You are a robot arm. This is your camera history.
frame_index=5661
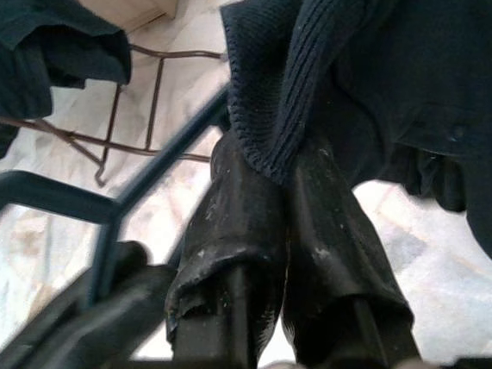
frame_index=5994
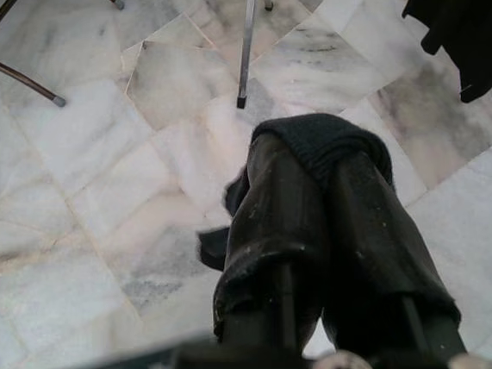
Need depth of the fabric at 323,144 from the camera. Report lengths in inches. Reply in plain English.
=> It's 2.9 in away.
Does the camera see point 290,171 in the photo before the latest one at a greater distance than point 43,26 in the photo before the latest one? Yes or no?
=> no
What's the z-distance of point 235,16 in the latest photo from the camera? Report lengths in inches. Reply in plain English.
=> Looks like 44.5 in.
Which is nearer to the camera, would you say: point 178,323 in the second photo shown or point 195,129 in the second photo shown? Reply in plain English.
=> Closer: point 178,323 in the second photo shown
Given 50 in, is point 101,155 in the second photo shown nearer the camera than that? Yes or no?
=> yes
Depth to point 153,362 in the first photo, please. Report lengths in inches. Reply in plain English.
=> About 2.4 in.
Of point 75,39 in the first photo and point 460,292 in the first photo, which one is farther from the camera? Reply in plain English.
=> Point 460,292 in the first photo is further away.
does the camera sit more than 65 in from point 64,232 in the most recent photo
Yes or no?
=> no
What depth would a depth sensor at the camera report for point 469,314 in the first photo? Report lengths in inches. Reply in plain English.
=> Roughly 27.1 in from the viewpoint.
